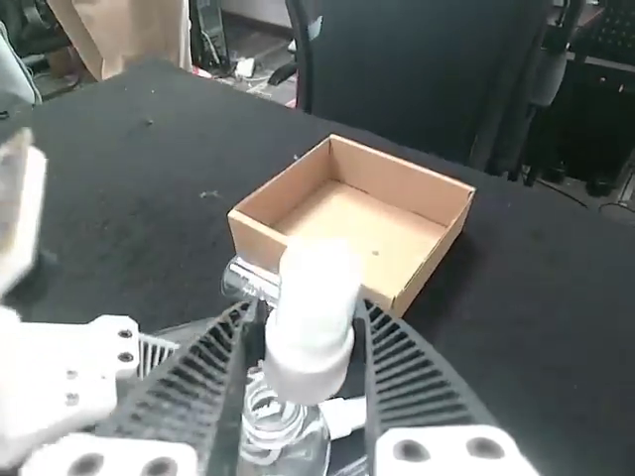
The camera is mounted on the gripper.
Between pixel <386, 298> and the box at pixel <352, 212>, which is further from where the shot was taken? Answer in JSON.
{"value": "box at pixel <352, 212>"}

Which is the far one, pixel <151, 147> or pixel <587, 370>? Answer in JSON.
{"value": "pixel <151, 147>"}

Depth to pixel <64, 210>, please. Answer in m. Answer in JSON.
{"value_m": 0.409}

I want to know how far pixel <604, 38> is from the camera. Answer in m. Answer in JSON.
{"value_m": 1.109}

